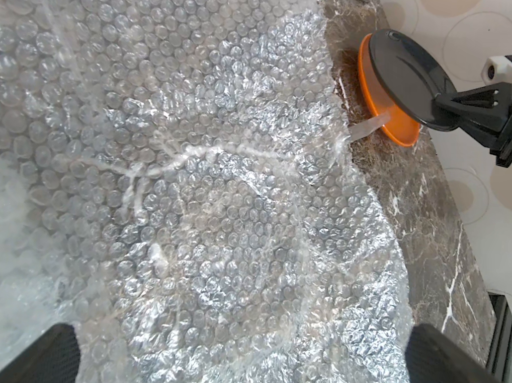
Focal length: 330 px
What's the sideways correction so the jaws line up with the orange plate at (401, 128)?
21.0 cm to the right, roughly.

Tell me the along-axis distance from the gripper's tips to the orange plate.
Roughly 33.9 cm.

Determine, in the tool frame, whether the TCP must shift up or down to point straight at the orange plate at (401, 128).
It's down.

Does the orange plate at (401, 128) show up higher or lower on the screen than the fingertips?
In the photo, the orange plate at (401, 128) appears higher than the fingertips.

